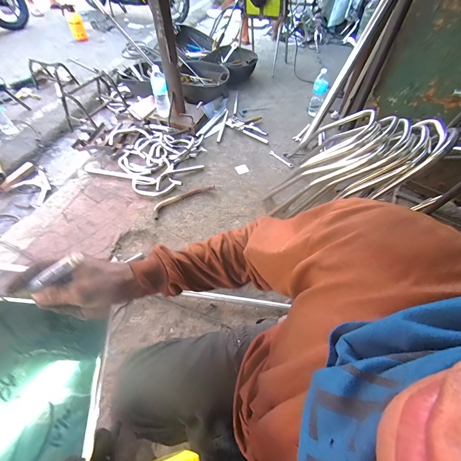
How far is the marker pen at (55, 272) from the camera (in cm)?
29.5
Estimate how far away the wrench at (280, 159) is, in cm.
133.9
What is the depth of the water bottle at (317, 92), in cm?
152.3
